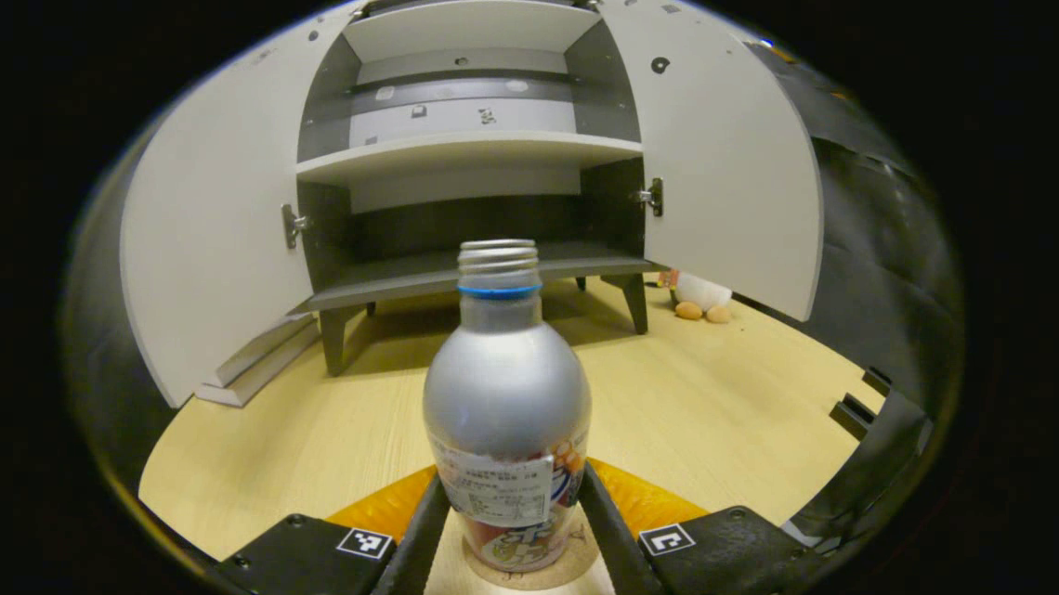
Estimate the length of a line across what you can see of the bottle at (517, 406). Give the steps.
Actual size ≈ 5.5 cm
Endpoints: (423, 406), (590, 406)
Size in the image = 590 - 423 = 167 px
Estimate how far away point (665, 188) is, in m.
0.284
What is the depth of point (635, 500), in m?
0.094
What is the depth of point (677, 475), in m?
0.191
